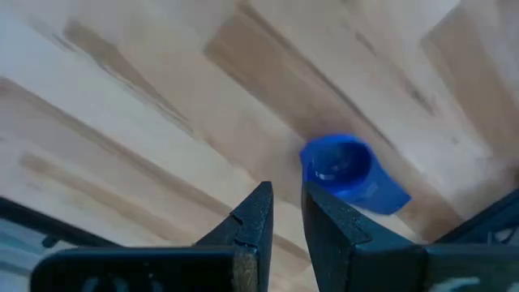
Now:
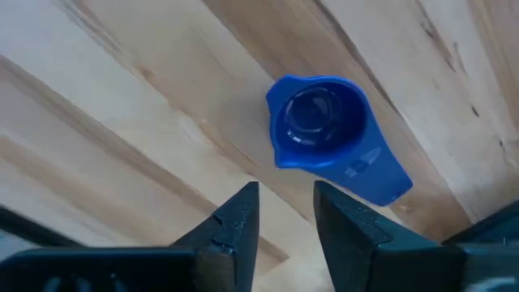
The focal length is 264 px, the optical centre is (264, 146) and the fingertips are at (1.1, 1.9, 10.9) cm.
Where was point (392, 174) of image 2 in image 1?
[395, 193]
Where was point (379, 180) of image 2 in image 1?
[385, 198]
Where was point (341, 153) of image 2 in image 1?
[355, 184]
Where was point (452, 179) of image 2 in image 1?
[442, 190]
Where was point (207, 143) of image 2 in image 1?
[254, 184]
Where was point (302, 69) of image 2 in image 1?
[324, 129]
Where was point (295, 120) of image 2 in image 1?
[319, 165]
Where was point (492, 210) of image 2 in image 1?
[480, 209]
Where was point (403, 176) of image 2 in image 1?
[402, 193]
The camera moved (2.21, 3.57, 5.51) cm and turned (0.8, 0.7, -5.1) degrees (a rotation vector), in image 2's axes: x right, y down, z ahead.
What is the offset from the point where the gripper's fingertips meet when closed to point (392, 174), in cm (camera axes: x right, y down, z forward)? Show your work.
Same point in image 1: (395, 193)
Lens distortion: small
Corrected for the turn = (395, 193) rotated by (-0.8, -0.7, 5.1) degrees = (387, 208)
Disparity in y = 208 − 174 = 34 px
Pixels from centre = 208 − 146 = 62 px
Depth = (focal length × move down − pixels from centre × move ahead) ÷ disparity = (264 × 3.57 − 62 × 5.51) ÷ 34 = (942.48 − 341.62) ÷ 34 = 600.86 ÷ 34 = 17.7 cm
Right of the camera = (x − centre x) × depth ÷ focal length = (392 − 264) × 17.7 ÷ 264 = 8.6 cm
Down from the camera = (y − centre y) × depth ÷ focal length = (174 − 146) × 17.7 ÷ 264 = 1.9 cm
From the fingertips = (right, down, depth) − fingertips = (8.6, 1.9, 17.7) − (1.1, 1.9, 10.9) = (7.5, 0.0, 6.8) cm
Between the fingers? no
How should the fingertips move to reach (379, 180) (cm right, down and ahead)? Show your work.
Same point in image 1: (385, 198)
Lens distortion: small
Corrected for the turn = (385, 198) rotated by (-0.8, -0.7, 5.1) degrees = (376, 212)
Disparity in y = 212 − 180 = 32 px
Pixels from centre = 212 − 146 = 66 px
Depth = (focal length × move down − pixels from centre × move ahead) ÷ disparity = (264 × 3.57 − 66 × 5.51) ÷ 32 = (942.48 − 363.66) ÷ 32 = 578.82 ÷ 32 = 18.1 cm
Right of the camera = (x − centre x) × depth ÷ focal length = (379 − 264) × 18.1 ÷ 264 = 7.9 cm
Down from the camera = (y − centre y) × depth ÷ focal length = (180 − 146) × 18.1 ÷ 264 = 2.3 cm
From the fingertips = (right, down, depth) − fingertips = (7.9, 2.3, 18.1) − (1.1, 1.9, 10.9) = (6.8, 0.4, 7.2) cm
Between the fingers? no
